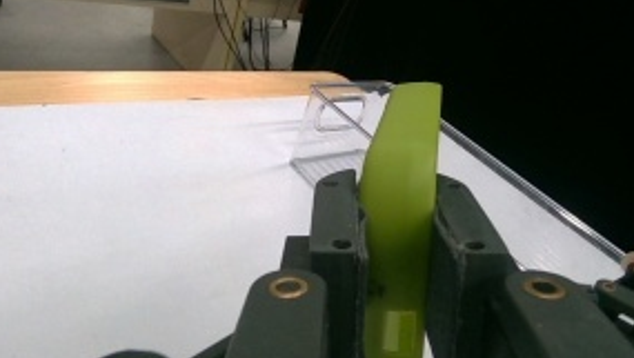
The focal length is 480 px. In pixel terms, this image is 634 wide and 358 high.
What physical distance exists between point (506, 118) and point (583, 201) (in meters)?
0.28

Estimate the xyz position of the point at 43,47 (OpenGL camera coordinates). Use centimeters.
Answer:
(-95.3, 45.9, -172.8)

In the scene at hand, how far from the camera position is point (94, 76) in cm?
47.7

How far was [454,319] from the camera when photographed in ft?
0.25

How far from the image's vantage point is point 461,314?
0.248 ft

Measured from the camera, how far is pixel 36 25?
184.5 cm

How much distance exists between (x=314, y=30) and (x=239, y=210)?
128.6 cm

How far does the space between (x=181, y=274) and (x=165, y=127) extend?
163 mm

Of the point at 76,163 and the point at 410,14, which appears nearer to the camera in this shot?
the point at 76,163

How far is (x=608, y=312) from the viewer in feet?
0.60

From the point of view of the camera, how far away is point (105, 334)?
0.24m

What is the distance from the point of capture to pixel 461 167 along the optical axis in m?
0.49

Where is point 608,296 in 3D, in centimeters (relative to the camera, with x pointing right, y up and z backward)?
(11.4, -4.6, -18.2)

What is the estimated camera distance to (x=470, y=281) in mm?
74

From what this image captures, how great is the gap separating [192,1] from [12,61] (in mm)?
623

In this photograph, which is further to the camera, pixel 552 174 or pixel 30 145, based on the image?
pixel 552 174

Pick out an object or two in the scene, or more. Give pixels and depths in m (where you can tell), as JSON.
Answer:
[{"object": "case", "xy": [401, 194]}, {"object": "worktop", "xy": [76, 230], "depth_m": 0.289}]

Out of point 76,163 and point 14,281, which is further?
point 76,163
